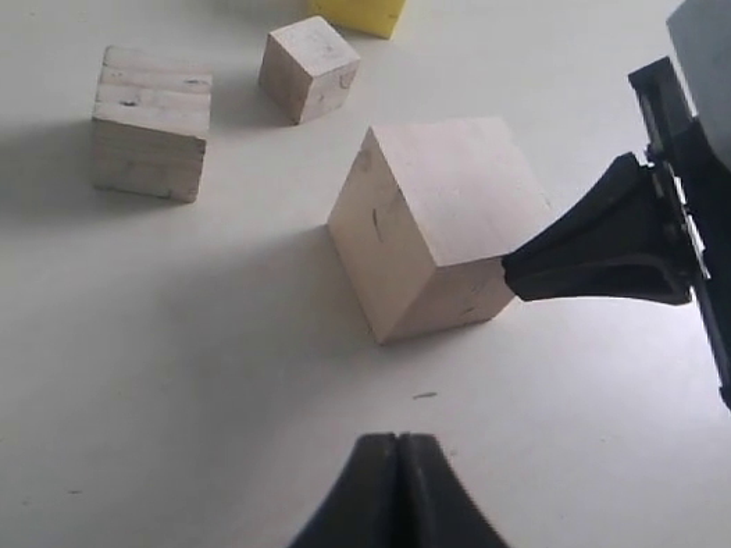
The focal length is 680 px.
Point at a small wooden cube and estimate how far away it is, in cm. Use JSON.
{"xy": [441, 198], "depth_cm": 31.6}
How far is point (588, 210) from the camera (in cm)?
27.1
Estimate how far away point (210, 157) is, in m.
0.380
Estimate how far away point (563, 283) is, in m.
0.287
